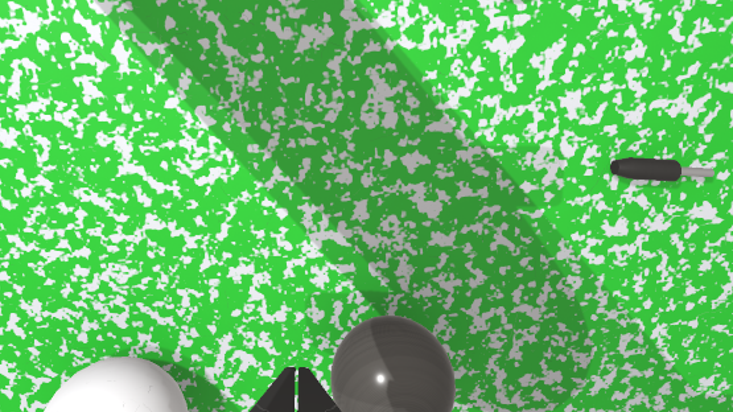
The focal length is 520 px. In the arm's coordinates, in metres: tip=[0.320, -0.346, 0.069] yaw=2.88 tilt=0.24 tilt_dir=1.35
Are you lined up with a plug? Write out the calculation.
Plug: pixel (655, 169)
Where the gripper would land: (298, 218)
Error right in the image ≈ 0.157 m
Error up in the image ≈ 0.032 m
Image right, in the arm's axes = (cos(yaw), sin(yaw)) = (cos(2.88), sin(2.88)) = (-0.966, 0.259)
Image up, in the arm's axes = (-sin(yaw), cos(yaw)) = (-0.259, -0.966)
Move = error right * image right + error up * image up = 0.157 * (-0.966, 0.259) + 0.032 * (-0.259, -0.966) = (-0.160, 0.010) m
New position = tip + move = (0.320, -0.346) + (-0.160, 0.010) = (0.160, -0.336) m
Distance to move = sqrt((-0.160)^2 + 0.010^2) = 0.160 m
Lined up (within 0.02 m)? 0.160 >= 0.02, so no
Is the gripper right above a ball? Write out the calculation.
Ball: pixel (394, 383)
Where the gripper would land: (298, 218)
Error right in the image ≈ 0.041 m
Error up in the image ≈ -0.049 m
Image right, in the arm's axes = (cos(yaw), sin(yaw)) = (cos(2.88), sin(2.88)) = (-0.966, 0.259)
Image up, in the arm's axes = (-sin(yaw), cos(yaw)) = (-0.259, -0.966)
Move = error right * image right + error up * image up = 0.041 * (-0.966, 0.259) + (-0.049) * (-0.259, -0.966) = (-0.027, 0.058) m
New position = tip + move = (0.320, -0.346) + (-0.027, 0.058) = (0.293, -0.288) m
Distance to move = sqrt((-0.027)^2 + 0.058^2) = 0.064 m
Lined up (within 0.02 m)? 0.064 >= 0.02, so no
